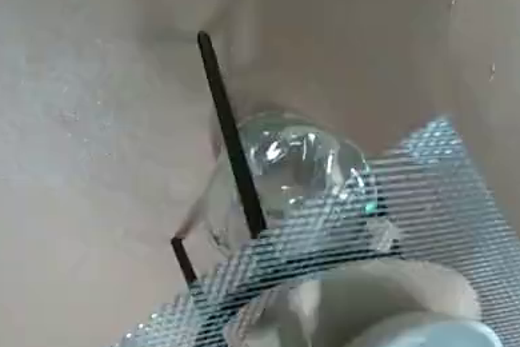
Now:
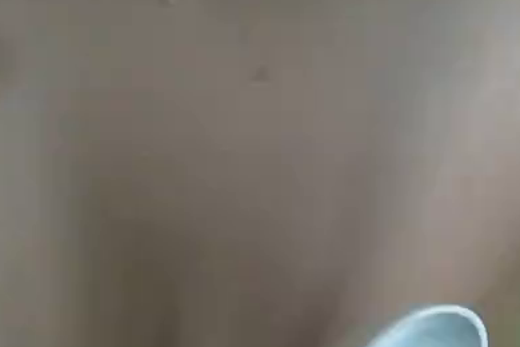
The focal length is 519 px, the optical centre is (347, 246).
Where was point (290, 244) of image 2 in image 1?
out of view
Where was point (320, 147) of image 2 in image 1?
out of view
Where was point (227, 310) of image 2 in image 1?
out of view
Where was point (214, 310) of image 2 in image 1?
out of view
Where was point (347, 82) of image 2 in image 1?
out of view
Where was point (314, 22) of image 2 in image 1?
out of view
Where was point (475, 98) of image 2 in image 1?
out of view
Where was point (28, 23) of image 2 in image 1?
out of view
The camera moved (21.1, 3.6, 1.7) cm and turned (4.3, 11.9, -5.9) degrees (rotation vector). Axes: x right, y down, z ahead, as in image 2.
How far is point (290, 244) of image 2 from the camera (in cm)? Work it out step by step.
In image 1: out of view, so can't triangulate
Depth by eye ≈ 42.7 cm
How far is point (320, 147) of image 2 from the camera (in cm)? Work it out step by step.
In image 1: out of view, so can't triangulate
Depth by eye ≈ 38.1 cm
